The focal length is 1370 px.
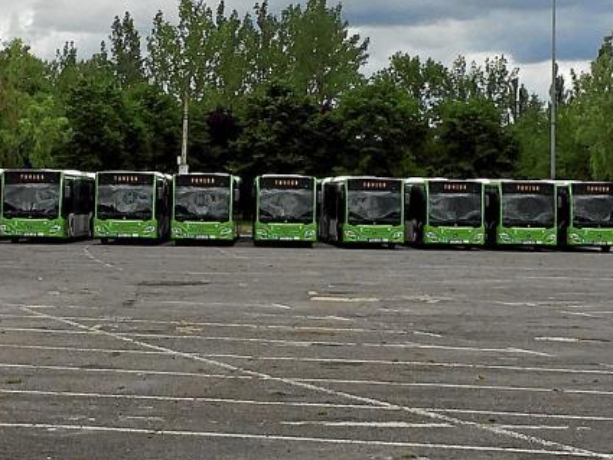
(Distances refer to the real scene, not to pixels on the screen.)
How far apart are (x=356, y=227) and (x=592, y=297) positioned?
84.8 ft

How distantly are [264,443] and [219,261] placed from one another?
2922cm

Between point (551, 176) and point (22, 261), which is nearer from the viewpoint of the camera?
point (22, 261)

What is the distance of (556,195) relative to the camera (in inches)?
2132

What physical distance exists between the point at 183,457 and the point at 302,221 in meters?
43.4

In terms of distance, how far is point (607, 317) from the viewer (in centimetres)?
2270

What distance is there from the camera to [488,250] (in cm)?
5513

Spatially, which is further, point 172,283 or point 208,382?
point 172,283

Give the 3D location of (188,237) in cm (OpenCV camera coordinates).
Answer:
(-455, 28, 5260)

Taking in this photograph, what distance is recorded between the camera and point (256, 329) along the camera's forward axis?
1947 cm

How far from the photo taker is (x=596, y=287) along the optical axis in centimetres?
3058

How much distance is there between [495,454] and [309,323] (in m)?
10.6

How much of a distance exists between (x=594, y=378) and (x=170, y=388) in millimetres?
4615

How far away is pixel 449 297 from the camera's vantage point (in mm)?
26739

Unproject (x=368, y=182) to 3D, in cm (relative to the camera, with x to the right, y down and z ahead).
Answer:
(238, -183, 5289)

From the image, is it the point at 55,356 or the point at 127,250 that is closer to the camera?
the point at 55,356

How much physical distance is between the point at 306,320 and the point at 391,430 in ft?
33.0

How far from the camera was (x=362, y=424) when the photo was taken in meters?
11.3

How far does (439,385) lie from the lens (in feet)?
45.4

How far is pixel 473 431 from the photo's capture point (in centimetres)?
1103

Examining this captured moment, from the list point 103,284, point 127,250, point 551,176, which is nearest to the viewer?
point 103,284

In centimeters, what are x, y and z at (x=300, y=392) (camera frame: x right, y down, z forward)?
(-6, 156, 1309)

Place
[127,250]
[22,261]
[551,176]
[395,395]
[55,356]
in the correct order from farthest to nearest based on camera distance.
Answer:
[551,176], [127,250], [22,261], [55,356], [395,395]
